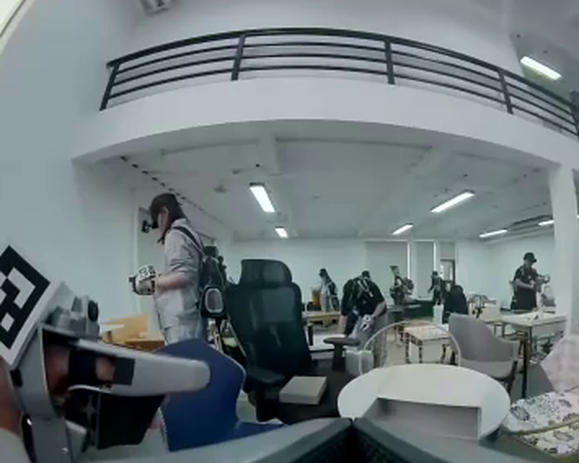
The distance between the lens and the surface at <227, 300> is 4.3 feet.
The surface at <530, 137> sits 6.4 feet from the camera.
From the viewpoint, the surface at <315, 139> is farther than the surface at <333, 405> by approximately 6.6 feet.
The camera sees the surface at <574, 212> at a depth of 5.8 feet.
